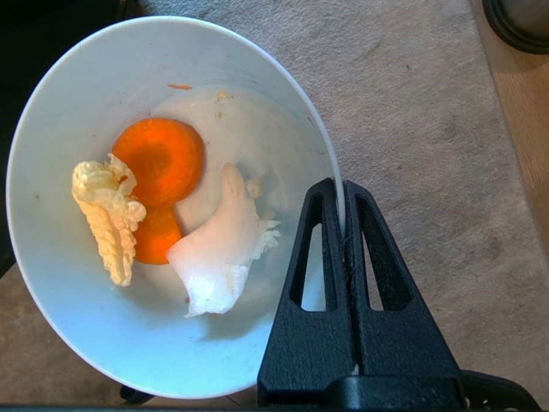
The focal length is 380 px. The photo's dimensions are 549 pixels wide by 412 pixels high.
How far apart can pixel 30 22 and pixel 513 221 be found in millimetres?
787

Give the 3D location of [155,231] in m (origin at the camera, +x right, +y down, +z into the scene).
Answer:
(-0.048, 0.010, 0.160)

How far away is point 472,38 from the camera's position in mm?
689

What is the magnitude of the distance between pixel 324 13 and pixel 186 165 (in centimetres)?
68.0

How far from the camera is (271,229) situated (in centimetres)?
15.7

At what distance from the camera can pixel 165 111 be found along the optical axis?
16.0 cm

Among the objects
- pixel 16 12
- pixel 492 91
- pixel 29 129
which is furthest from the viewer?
pixel 492 91

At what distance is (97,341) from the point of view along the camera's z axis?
0.135 meters

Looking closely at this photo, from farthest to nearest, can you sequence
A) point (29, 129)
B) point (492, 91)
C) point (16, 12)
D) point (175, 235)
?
point (492, 91)
point (16, 12)
point (175, 235)
point (29, 129)

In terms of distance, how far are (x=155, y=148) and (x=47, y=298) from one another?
65 mm

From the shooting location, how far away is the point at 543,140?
0.687 metres

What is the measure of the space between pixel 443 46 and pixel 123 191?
0.731 meters

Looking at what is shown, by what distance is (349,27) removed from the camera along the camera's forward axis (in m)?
0.717

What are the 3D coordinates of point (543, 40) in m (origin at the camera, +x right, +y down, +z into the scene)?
(0.498, -0.308, 0.657)

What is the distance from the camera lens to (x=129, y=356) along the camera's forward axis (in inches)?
5.27

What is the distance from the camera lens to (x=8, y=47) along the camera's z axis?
0.335 meters

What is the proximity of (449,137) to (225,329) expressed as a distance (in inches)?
27.00

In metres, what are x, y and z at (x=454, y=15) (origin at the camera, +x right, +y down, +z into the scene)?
(0.342, -0.363, 0.692)

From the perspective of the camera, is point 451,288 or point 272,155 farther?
point 451,288

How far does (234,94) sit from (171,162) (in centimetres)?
3.7

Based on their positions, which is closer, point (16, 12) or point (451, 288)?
point (16, 12)

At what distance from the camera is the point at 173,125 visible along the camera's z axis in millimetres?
154

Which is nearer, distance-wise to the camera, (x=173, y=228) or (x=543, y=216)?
(x=173, y=228)
